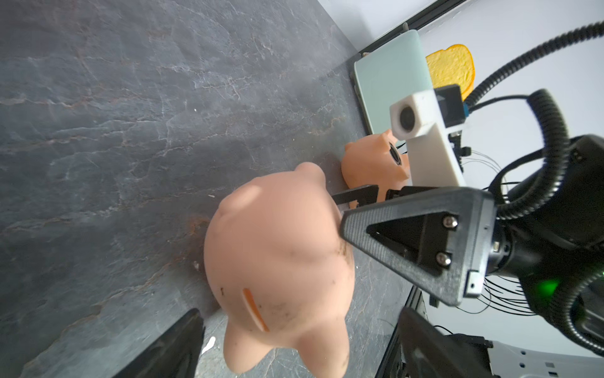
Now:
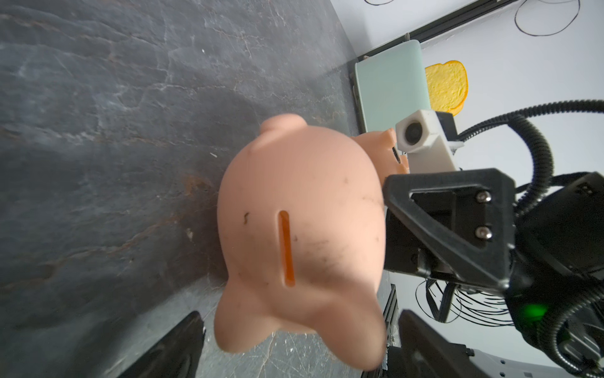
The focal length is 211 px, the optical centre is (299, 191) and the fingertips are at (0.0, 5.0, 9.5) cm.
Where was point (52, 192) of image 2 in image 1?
[94, 255]
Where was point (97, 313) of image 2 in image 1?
[132, 335]
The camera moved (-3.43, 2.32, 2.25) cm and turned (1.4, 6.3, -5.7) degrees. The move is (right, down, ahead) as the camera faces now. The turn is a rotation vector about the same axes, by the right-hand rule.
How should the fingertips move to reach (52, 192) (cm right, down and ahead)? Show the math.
Same point in image 1: (94, 255)
Lens distortion: small, but non-square pixels can throw off triangulation
Estimated depth ≈ 8.0 cm
Right of the camera = (x - centre x) × depth / focal length = (52 - 299) × 8.0 / 211 = -9.4 cm
Down from the camera = (y - centre y) × depth / focal length = (192 - 191) × 8.0 / 211 = 0.0 cm
From the fingertips = (right, down, depth) - fingertips = (-9.4, 0.0, 8.0) - (0.0, 5.0, 9.5) = (-9.4, -5.0, -1.5) cm
Would the fingertips close on that exact spot? no
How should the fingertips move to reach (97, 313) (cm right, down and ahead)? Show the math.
Same point in image 1: (132, 335)
Lens distortion: small
With the camera's turn undone = (132, 335) rotated by (-1.4, -6.3, 5.7) degrees = (71, 338)
Shift in x = 71 - 97 = -26 px
Pixels from centre = 71 - 299 = -228 px
Depth = (focal length × move right - pixels from centre × move ahead) / shift = (211 × (-3.43) - (-228) × 2.25) / (-26) = (-723.73 - (-513)) / (-26) = -210.73 / (-26) = 8.1 cm
Right of the camera ≈ -7.8 cm
Down from the camera ≈ 4.4 cm
From the fingertips = (right, down, depth) - fingertips = (-7.8, 4.4, 8.1) - (0.0, 5.0, 9.5) = (-7.8, -0.6, -1.4) cm
Would the fingertips close on that exact spot? no
